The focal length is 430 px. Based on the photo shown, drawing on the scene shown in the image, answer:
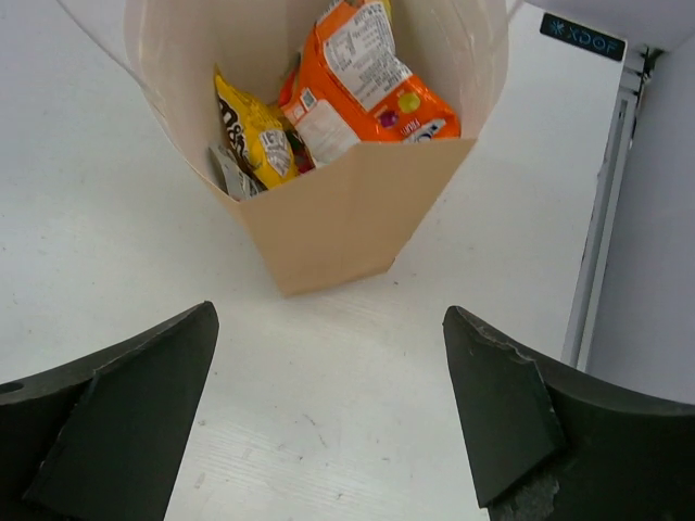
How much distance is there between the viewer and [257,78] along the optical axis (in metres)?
0.388

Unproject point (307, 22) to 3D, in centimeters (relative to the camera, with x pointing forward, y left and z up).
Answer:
(33.4, 3.2, 19.4)

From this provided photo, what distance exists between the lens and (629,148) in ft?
1.722

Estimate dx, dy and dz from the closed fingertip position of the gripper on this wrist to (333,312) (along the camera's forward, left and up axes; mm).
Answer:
(287, 8, -30)

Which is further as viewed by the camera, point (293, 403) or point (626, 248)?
point (626, 248)

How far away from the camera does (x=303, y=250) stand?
0.912ft

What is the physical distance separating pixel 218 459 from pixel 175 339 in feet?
1.111

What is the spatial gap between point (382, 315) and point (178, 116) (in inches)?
11.33

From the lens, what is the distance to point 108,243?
43.2 cm

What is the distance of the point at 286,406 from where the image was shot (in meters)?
0.415

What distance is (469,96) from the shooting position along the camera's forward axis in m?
0.242

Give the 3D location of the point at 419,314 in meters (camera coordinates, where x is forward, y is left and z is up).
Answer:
(0.444, -0.075, -0.049)

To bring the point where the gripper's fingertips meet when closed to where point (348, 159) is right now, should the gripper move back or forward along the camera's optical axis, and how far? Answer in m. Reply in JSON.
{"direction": "forward", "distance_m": 0.029}

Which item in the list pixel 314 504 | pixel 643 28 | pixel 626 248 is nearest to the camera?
pixel 314 504

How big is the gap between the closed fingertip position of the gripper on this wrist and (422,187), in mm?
114

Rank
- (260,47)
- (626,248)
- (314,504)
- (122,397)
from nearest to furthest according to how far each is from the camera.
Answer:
1. (122,397)
2. (260,47)
3. (314,504)
4. (626,248)

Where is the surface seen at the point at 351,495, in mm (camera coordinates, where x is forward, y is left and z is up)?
(403, -3, -218)

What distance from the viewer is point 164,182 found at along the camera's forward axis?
0.450m

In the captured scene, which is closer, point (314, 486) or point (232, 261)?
point (314, 486)

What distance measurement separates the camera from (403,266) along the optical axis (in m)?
0.453

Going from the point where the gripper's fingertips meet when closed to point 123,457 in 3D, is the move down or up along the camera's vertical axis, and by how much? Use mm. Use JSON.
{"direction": "down", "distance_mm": 23}

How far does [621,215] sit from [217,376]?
48.9 centimetres

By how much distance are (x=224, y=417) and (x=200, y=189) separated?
235mm

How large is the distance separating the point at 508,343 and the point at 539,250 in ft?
1.329

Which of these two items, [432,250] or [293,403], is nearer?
[293,403]

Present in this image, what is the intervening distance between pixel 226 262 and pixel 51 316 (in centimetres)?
17.7

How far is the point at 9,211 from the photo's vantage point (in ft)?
1.414
